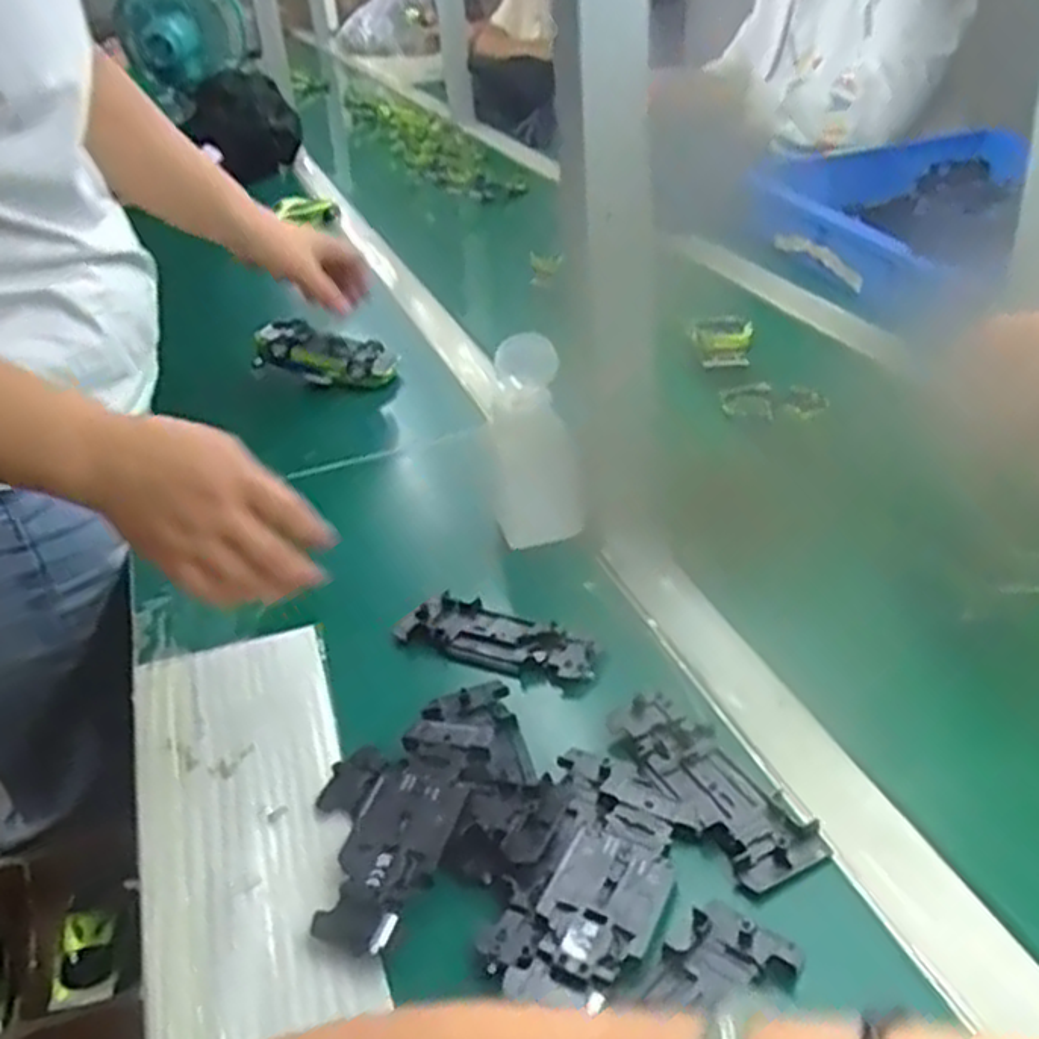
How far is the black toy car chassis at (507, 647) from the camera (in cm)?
61.5
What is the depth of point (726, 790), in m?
0.494
